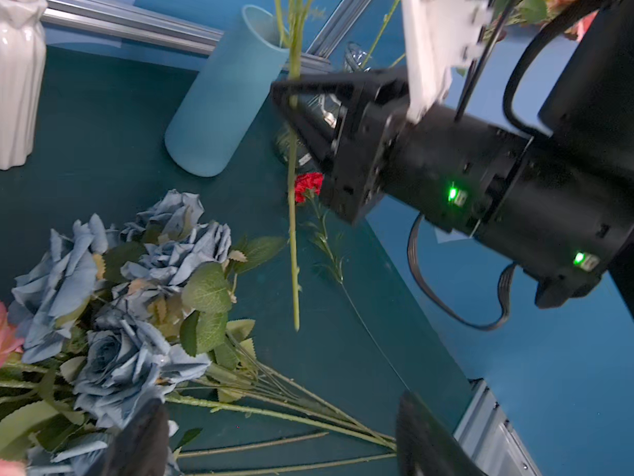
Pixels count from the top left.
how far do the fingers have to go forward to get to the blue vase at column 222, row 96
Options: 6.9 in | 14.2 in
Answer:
14.2 in
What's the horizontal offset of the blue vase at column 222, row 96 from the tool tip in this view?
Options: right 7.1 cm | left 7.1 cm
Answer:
left 7.1 cm
